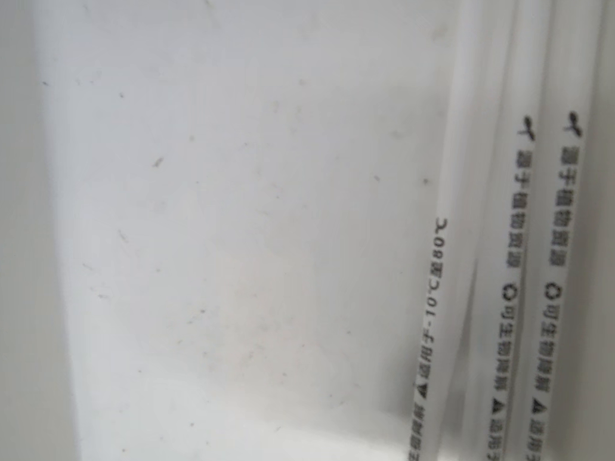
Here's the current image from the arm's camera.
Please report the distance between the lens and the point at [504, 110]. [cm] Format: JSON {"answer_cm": 9.1}
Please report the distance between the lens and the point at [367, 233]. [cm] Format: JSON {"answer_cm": 10.9}
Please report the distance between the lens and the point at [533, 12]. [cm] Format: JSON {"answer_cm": 8.8}
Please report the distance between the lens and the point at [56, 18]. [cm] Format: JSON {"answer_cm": 14.5}
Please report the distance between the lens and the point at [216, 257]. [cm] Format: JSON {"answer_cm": 12.9}
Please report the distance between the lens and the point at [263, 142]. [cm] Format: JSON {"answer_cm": 12.0}
